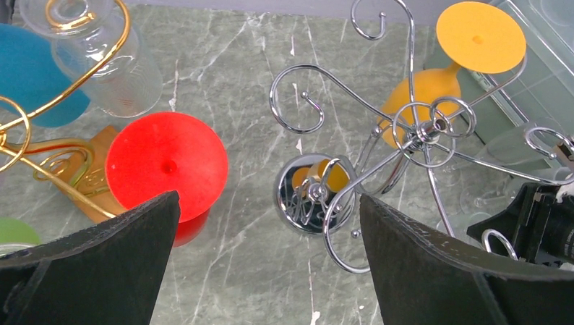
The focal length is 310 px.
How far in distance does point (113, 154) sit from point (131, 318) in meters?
0.119

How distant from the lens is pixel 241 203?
1.737 feet

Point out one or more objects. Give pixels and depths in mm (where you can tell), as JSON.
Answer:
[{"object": "rack", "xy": [416, 128], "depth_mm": 251}, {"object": "orange glass", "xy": [435, 84]}]

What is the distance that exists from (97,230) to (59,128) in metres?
0.522

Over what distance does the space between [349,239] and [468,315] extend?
0.502 m

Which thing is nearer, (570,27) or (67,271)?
(67,271)

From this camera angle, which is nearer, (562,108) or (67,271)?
(67,271)

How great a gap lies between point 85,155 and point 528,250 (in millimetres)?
614

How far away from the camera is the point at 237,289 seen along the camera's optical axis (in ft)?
1.621

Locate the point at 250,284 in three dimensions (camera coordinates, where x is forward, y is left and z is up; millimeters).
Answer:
(500, 59, -195)

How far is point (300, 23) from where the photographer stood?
25.37 inches

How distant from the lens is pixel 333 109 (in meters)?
0.608

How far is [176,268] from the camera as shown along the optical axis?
0.484m

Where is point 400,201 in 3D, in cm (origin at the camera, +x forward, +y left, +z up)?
(58.5, -21.1, -7.3)

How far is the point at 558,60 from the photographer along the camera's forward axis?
0.469 m

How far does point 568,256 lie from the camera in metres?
0.330

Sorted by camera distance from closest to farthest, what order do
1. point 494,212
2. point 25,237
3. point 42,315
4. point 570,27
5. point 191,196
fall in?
point 42,315 < point 191,196 < point 25,237 < point 570,27 < point 494,212

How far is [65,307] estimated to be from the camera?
71mm
